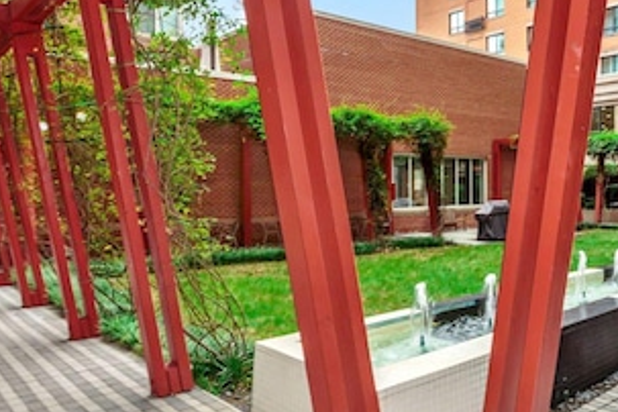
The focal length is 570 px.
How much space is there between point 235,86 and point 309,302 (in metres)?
12.1

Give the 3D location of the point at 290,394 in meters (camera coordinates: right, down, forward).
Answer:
(-0.07, 1.10, 3.57)

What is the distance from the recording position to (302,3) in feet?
8.00

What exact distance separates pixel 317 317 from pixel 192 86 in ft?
10.2

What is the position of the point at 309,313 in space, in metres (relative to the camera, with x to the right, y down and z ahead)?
(0.02, 0.44, 2.48)

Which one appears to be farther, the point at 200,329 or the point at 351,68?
the point at 351,68

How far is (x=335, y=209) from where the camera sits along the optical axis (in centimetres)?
246

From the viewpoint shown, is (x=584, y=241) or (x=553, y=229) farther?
(x=584, y=241)

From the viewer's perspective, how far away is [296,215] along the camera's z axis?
2.41m

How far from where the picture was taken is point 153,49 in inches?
191

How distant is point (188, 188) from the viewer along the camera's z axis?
534cm

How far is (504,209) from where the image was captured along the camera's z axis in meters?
14.4

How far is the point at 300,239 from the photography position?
2411 millimetres

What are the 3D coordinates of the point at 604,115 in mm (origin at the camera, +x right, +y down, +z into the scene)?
(11863, -3622, 20989)

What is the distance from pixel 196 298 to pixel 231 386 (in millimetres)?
825

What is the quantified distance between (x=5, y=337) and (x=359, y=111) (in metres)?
8.58

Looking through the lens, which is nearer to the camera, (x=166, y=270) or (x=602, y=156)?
(x=166, y=270)

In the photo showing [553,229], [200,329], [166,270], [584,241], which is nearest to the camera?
[553,229]

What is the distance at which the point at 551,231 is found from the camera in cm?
211

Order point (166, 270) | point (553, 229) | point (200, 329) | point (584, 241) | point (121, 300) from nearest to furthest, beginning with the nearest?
point (553, 229) < point (166, 270) < point (200, 329) < point (121, 300) < point (584, 241)

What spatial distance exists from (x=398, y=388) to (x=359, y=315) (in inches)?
24.9

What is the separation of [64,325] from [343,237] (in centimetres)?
537

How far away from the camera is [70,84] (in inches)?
271
